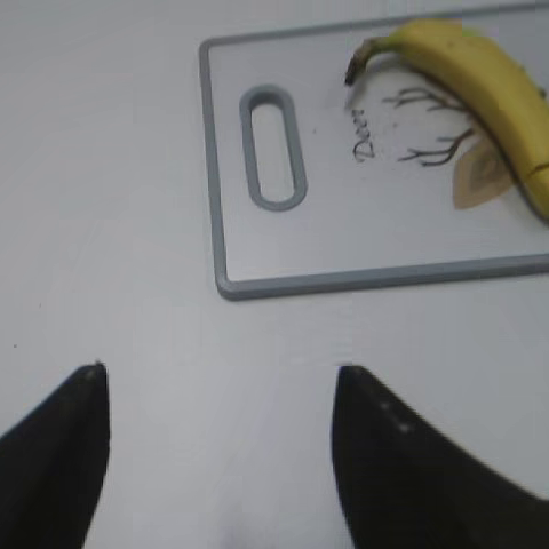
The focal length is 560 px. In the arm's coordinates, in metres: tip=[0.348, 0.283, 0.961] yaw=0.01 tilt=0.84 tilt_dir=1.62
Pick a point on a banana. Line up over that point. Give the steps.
Banana: pixel (469, 63)
Spot straight below the gripper: (230, 494)
Error right in the image ≈ 0.167 m
Error up in the image ≈ 0.272 m
Image right, in the arm's axes = (cos(yaw), sin(yaw)) = (cos(0.01), sin(0.01)) = (1.000, 0.010)
Image up, in the arm's axes = (-sin(yaw), cos(yaw)) = (-0.010, 1.000)
Move = error right × image right + error up × image up = 0.167 × (1.000, 0.010) + 0.272 × (-0.010, 1.000) = (0.164, 0.274) m
Target = tip + move = (0.348, 0.283) + (0.164, 0.274) = (0.512, 0.557) m
Distance to move = √(0.164² + 0.274²) = 0.319 m
Lined up to begin with (within 0.02 m)? 0.319 ≥ 0.02, so no
